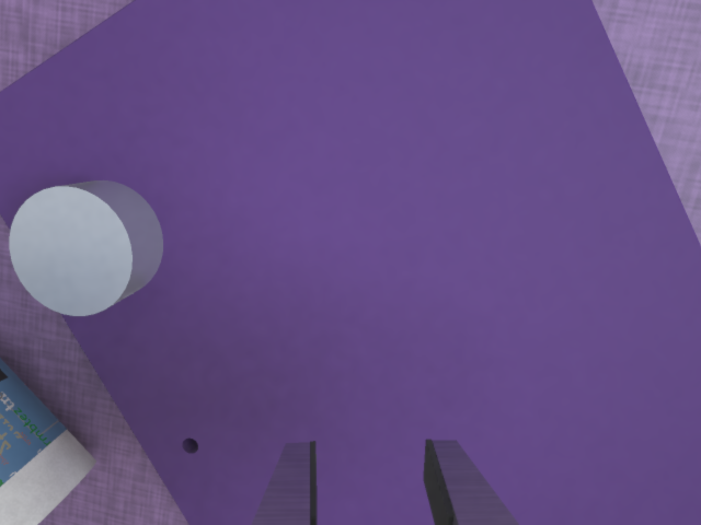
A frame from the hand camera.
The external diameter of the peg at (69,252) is 3.7 centimeters.
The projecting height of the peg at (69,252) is 2.1 centimeters.
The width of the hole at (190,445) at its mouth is 0.6 centimeters.
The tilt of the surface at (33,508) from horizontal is 64°.
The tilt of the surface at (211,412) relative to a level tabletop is 0°.
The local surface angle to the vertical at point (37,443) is 2°.
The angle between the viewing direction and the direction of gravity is 14°.
